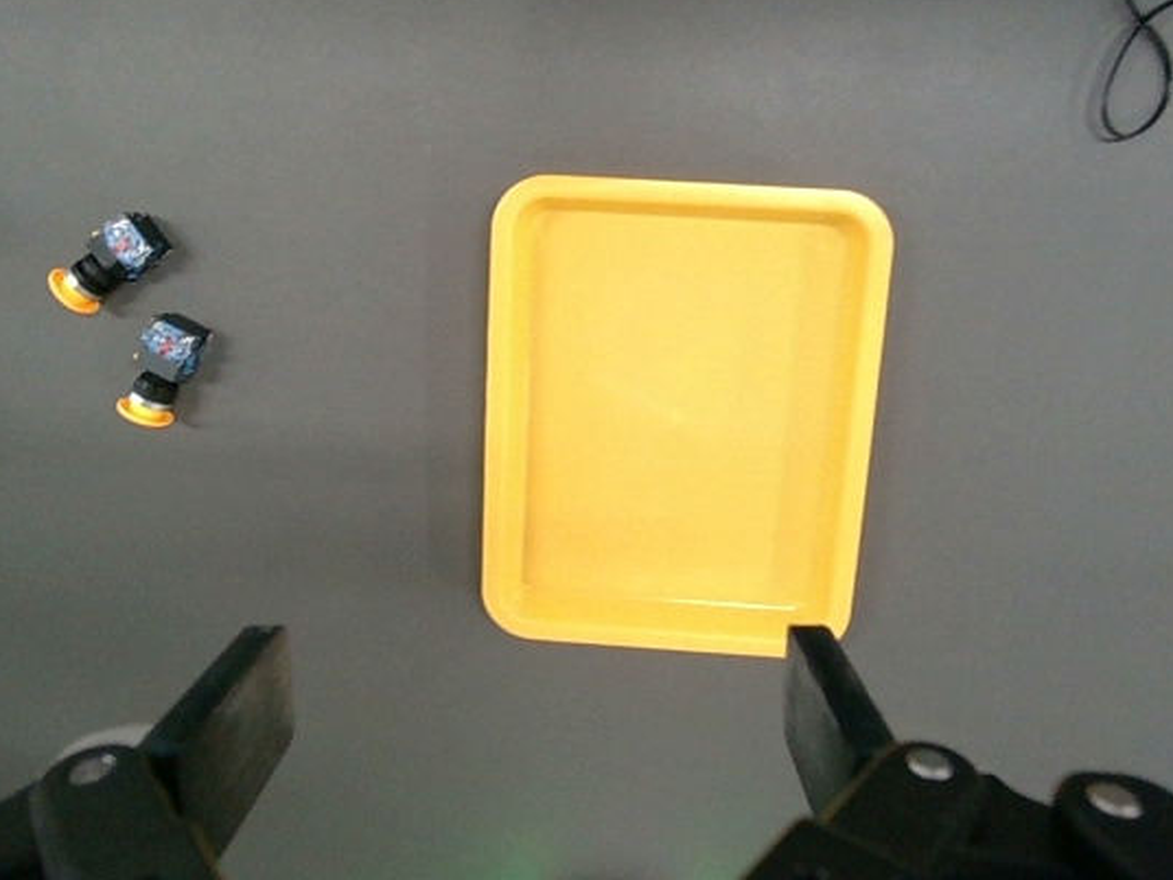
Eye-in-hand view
Operator: Could you tell me the width of the yellow tray? Roughly is fine. Reply in plain English.
Robot: The width across the yellow tray works out to 27 centimeters.
Operator: What is the distance between the camera and the yellow tray? Roughly is fine. Reply in plain English.
Robot: In this image, the depth of the yellow tray is roughly 61 centimeters.
Operator: Can you tell how far the yellow buttons is from the camera? Roughly is fine. Reply in plain English.
Robot: The distance from the camera to the yellow buttons is 60 centimeters.
